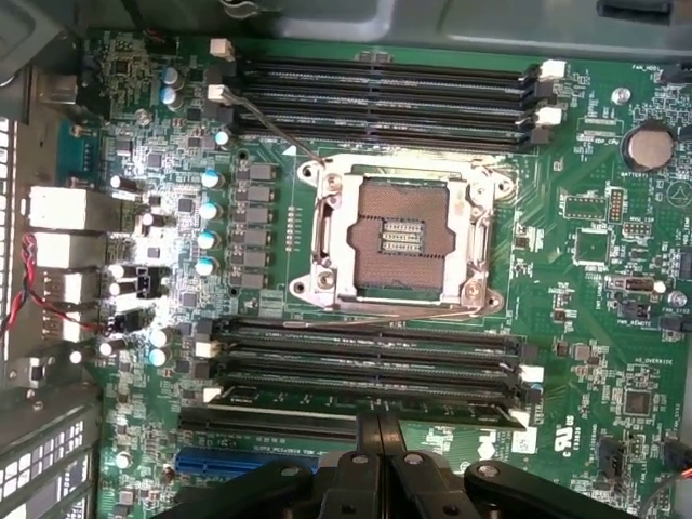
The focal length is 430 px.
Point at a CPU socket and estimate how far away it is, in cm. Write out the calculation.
Location: (399, 241)
Opposite edges: (313, 230), (488, 243)
Apparent size = √((488 − 313)² + (243 − 230)²) = 175 px
Real size ≈ 8.3 cm
Distance from the camera = focal length × real size / apparent size = 430 × 8.3 / 175 = 20.4 cm
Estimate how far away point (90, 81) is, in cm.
19.6
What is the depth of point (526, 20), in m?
0.178
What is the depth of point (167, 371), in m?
0.211
